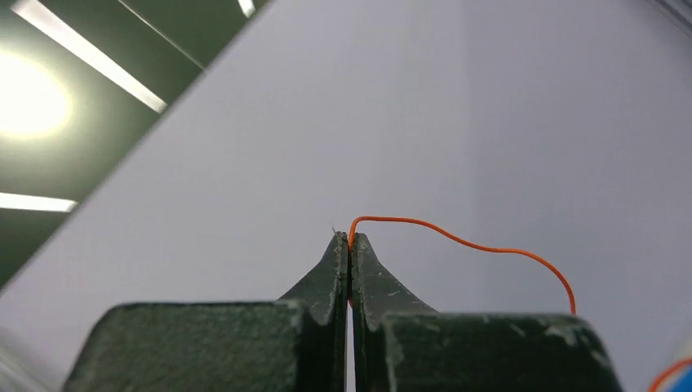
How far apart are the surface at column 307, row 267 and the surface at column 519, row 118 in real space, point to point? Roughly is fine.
46 centimeters
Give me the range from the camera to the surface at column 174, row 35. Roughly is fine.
60 centimeters
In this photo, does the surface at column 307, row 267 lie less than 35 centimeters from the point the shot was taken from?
nope
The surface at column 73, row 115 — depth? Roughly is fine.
58 centimeters
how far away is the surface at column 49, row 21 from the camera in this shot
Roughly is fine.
59 centimeters
